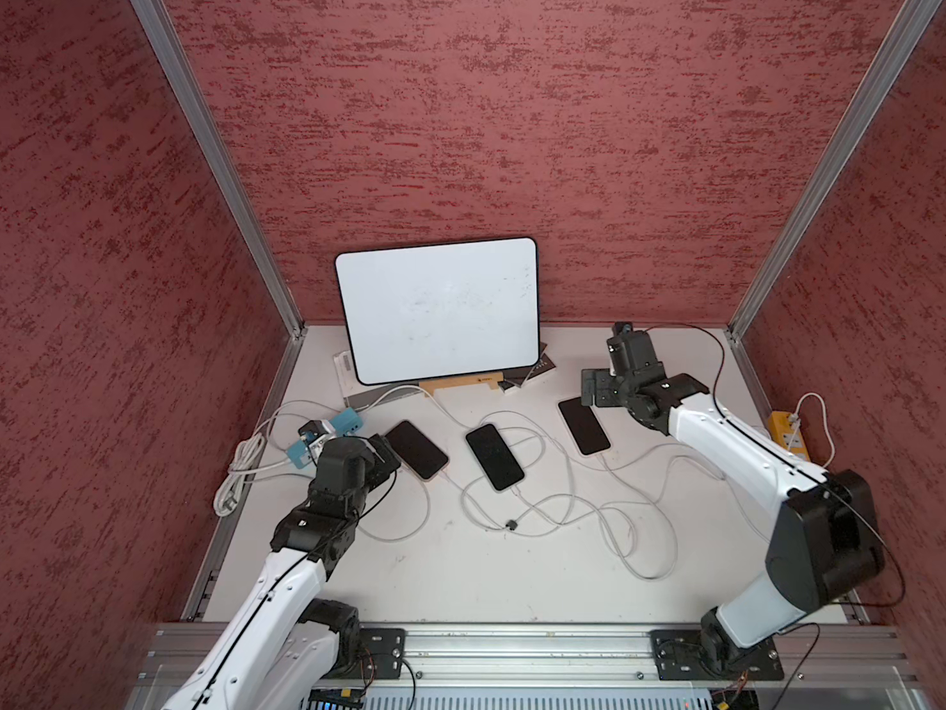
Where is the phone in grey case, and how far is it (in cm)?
(500, 466), 97.4 cm
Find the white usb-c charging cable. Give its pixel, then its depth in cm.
(427, 495), 93.5 cm
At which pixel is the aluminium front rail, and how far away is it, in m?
(550, 659), 0.767 m
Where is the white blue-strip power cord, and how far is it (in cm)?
(251, 446), 99.7 cm
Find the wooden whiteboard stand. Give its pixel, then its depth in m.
(468, 380), 1.054 m
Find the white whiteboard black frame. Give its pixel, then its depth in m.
(427, 310), 0.992 m
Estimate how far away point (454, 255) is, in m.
0.942
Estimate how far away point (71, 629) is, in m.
0.615
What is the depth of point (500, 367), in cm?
105.9
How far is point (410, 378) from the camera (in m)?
1.034
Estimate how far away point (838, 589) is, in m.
0.456
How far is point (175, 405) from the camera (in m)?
0.811
